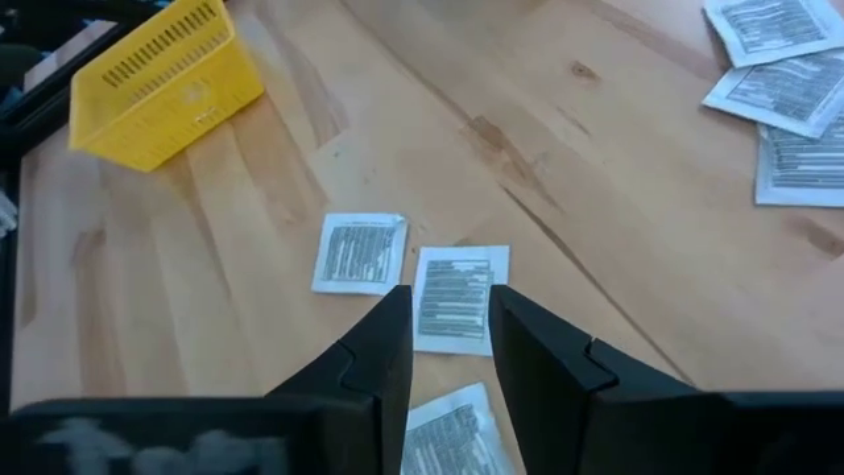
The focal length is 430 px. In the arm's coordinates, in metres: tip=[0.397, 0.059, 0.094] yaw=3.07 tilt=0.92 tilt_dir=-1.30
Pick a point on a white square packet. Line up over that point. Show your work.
White square packet: pixel (456, 300)
Spot straight below the gripper: (535, 376)
Gap right in the image ≈ -0.034 m
Gap up in the image ≈ 0.040 m
Image right, in the arm's axes = (cos(yaw), sin(yaw)) = (cos(3.07), sin(3.07)) = (-0.997, 0.072)
Image up, in the arm's axes = (-sin(yaw), cos(yaw)) = (-0.072, -0.997)
Move = gap right * image right + gap up * image up = -0.034 * (-0.997, 0.072) + 0.040 * (-0.072, -0.997) = (0.031, -0.042) m
New position = tip + move = (0.397, 0.059) + (0.031, -0.042) = (0.428, 0.017) m
Distance to move = sqrt(0.031^2 + (-0.042)^2) = 0.052 m
Lined up already (within 0.02 m)? 0.052 >= 0.02, so no
